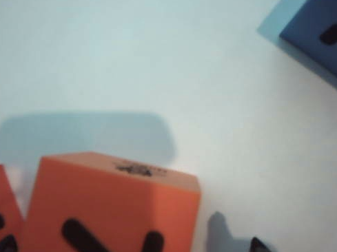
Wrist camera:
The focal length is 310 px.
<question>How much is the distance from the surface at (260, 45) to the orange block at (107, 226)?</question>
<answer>106 mm</answer>
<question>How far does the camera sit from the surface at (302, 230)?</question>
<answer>141 mm</answer>
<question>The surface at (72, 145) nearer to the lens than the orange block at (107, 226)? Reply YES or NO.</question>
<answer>NO</answer>
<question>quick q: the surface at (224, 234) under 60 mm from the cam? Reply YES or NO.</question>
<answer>NO</answer>
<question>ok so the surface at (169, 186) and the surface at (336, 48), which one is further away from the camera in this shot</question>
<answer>The surface at (336, 48)</answer>
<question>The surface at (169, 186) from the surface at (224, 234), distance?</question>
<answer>62 mm</answer>
